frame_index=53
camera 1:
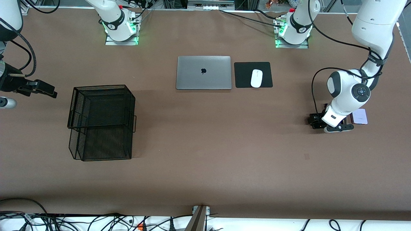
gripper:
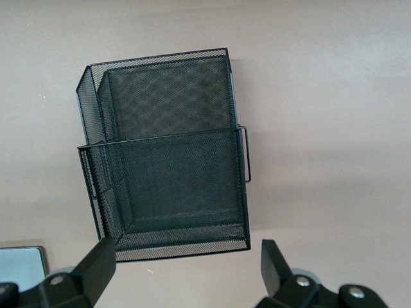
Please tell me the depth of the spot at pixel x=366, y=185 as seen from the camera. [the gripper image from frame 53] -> ~52.7 centimeters
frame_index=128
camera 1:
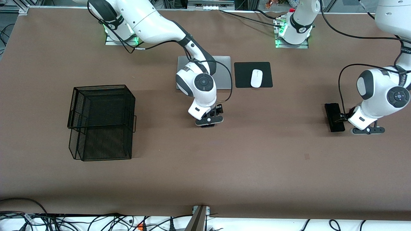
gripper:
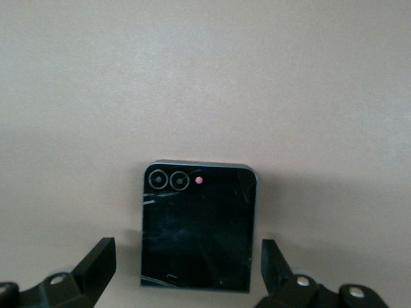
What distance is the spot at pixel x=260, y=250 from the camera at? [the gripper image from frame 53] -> ~56.0 centimeters
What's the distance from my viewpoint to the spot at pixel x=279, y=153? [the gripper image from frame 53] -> ~52.0 centimeters
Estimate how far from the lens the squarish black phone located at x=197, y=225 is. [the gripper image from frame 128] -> ~15.9 centimeters
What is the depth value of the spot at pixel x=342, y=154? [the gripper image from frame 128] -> ~16.7 centimeters
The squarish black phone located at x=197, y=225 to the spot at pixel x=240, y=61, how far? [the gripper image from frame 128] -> ~11.2 centimeters
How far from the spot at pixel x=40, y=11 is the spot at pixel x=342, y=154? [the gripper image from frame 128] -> ~22.6 centimeters
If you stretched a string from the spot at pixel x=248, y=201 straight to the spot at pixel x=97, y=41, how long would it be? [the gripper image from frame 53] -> ~45.0 centimeters
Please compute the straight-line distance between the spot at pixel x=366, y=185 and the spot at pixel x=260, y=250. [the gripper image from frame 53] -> ~26.9 centimeters
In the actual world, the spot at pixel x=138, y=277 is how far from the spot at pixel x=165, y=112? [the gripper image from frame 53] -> ~38.9 centimeters
